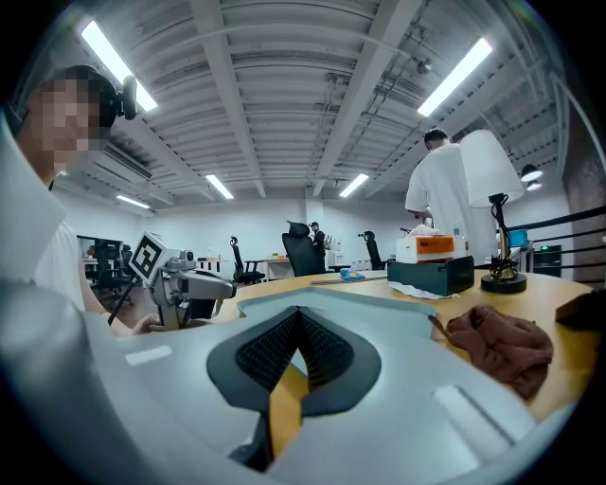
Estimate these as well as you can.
Question: Is the point at [383, 207] nearer than 31 feet to the camera or not?
Answer: yes

Question: what depth is the point at [323, 212] at
Measure in feet.
Answer: 14.9 feet

Question: Which is the more distant of the point at [204, 151] and the point at [306, 251]?
Answer: the point at [204, 151]

